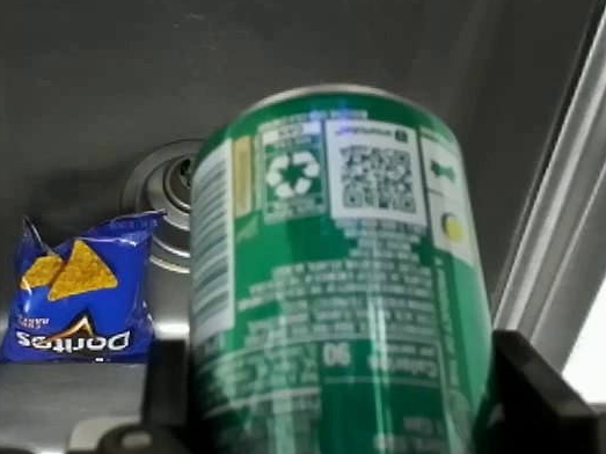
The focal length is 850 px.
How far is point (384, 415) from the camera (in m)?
0.130
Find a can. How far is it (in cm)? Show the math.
Pixel: (345, 264)
Edge pixels: (190, 327), (490, 327)
Apparent span = 490 - 190 = 300 px
Real span: about 5.3 cm
Distance from the camera = focal length * real span / apparent span = 850 * 5.3 / 300 = 15.0 cm
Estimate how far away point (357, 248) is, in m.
0.142
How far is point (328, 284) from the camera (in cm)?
14.0
